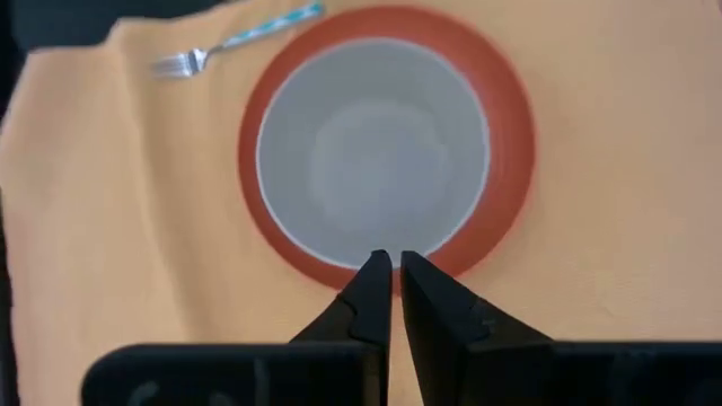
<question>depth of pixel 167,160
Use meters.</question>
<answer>0.354 meters.</answer>
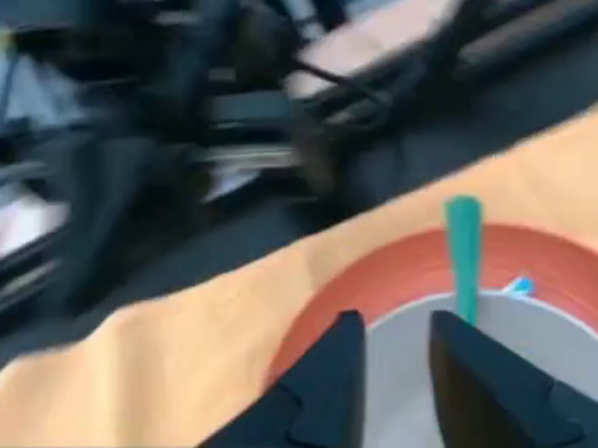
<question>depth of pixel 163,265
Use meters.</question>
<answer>0.513 meters.</answer>
